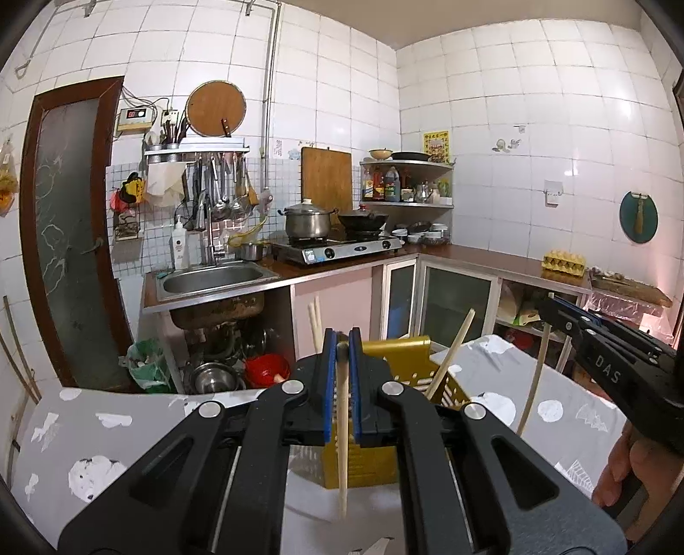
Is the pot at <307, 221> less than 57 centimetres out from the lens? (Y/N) N.
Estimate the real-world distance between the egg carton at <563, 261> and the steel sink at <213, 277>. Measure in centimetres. 189.1 centimetres.
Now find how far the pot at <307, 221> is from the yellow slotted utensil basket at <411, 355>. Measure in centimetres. 111.4 centimetres.
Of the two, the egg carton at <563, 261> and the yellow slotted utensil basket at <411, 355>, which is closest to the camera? The yellow slotted utensil basket.
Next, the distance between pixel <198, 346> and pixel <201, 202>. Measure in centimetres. 82.0 centimetres.
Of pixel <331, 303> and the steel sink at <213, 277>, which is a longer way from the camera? Pixel <331, 303>.
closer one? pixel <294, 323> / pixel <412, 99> Pixel <294, 323>.
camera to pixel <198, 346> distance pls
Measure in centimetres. 133.9 centimetres.
